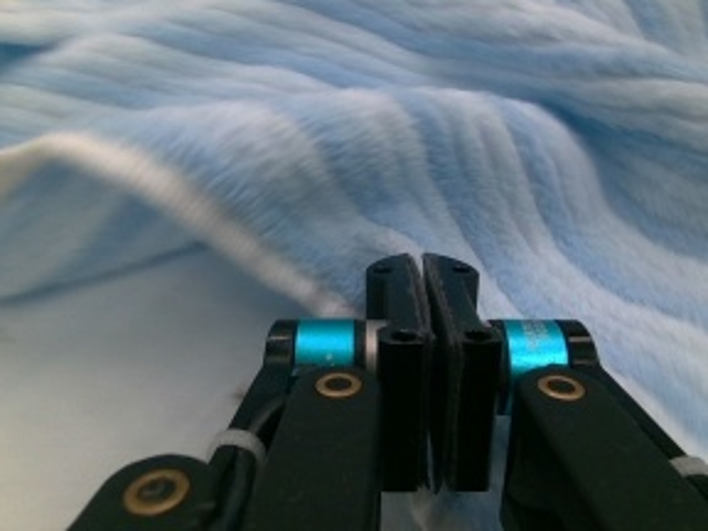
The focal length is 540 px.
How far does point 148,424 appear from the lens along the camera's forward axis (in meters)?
0.11

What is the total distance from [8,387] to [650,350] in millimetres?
131

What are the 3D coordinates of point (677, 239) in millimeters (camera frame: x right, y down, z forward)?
(83, -7, 135)

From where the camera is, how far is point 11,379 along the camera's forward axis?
0.11 metres

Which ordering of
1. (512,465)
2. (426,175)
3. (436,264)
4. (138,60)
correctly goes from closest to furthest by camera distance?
1. (512,465)
2. (436,264)
3. (426,175)
4. (138,60)

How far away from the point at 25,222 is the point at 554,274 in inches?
4.24

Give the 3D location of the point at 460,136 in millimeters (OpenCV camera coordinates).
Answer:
(25, -30, 126)

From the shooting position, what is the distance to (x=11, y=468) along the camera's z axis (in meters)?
0.10

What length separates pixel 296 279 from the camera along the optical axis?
0.10 m

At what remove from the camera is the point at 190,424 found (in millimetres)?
107

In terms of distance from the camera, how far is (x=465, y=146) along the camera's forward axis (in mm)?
126

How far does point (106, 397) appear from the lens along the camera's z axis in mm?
110

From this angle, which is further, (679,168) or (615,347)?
(679,168)

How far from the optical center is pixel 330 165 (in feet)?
0.36

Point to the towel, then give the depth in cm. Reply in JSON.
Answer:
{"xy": [581, 165], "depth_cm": 14.2}

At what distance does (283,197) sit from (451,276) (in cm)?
3.8

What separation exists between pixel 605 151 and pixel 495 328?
4.02 inches

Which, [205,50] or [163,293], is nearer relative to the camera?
[163,293]
